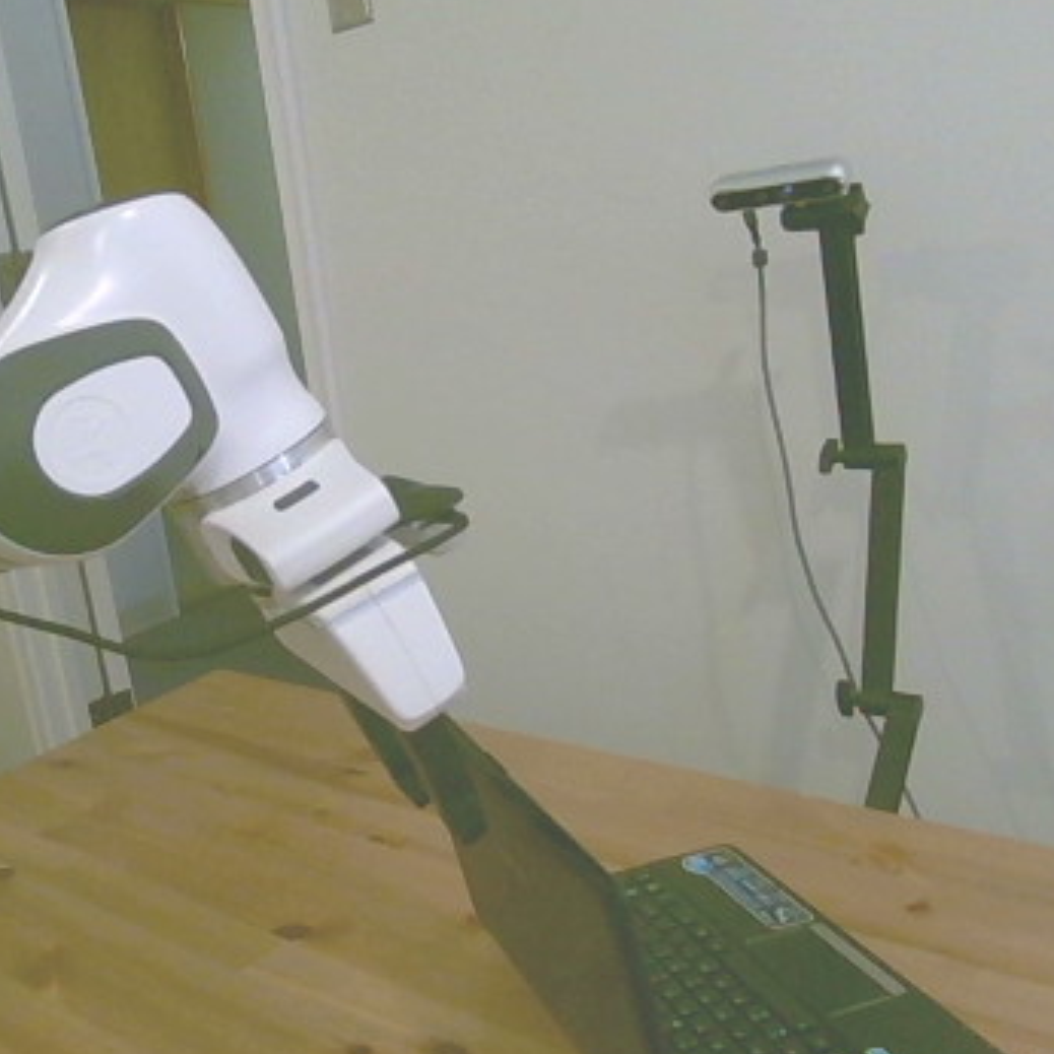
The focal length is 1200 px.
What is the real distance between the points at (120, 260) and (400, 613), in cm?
19.2
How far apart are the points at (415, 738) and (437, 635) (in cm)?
7.4
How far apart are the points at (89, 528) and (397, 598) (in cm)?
13.2
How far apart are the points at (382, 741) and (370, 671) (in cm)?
16.3
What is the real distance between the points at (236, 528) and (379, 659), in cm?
8.9
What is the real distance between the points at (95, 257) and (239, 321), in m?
0.067
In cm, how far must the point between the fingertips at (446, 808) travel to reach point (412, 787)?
3.6
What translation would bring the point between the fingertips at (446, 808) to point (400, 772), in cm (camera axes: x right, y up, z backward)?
-2.5, 1.4, -2.7
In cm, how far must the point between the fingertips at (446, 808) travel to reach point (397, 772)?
4.0
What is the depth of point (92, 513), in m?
0.478
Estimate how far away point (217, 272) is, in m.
0.533
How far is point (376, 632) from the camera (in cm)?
51.4
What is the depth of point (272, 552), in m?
0.510
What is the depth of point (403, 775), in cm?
67.4
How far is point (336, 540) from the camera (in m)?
0.513
